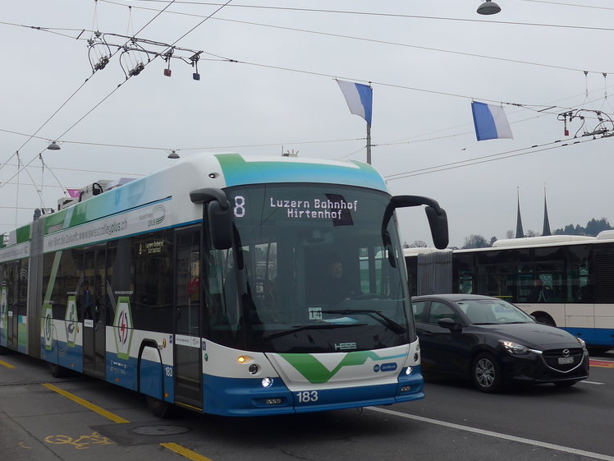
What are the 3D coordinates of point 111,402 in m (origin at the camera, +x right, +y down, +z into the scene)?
(-2.89, 2.53, 11.66)

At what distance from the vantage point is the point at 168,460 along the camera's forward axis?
7.60 m

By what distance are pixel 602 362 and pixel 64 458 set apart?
43.0 feet

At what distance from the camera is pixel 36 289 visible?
16179 millimetres

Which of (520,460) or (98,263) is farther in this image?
(98,263)

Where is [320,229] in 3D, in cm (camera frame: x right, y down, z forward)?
(15, -1, 862)

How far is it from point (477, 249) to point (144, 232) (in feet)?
46.0

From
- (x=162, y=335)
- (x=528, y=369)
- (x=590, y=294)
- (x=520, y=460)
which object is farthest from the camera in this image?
(x=590, y=294)

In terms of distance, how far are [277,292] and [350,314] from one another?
856 millimetres

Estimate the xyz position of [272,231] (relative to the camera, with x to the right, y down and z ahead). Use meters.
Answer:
(-0.36, 0.01, 8.35)

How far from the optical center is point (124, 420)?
10.00 m

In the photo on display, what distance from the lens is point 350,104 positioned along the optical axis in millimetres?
19058

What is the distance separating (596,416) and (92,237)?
7.84 m

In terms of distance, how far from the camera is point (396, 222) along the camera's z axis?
9.28 m

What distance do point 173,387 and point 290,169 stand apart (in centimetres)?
286

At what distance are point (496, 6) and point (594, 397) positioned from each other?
9.19 meters

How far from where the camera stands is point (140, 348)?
10.2m

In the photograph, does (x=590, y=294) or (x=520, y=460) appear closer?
(x=520, y=460)

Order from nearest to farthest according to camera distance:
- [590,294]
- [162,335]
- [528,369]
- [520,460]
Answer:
[520,460]
[162,335]
[528,369]
[590,294]

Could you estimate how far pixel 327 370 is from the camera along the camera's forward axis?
8.13 metres

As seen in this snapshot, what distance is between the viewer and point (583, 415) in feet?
32.5

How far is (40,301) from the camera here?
15.8 m

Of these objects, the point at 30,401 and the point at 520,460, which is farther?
the point at 30,401
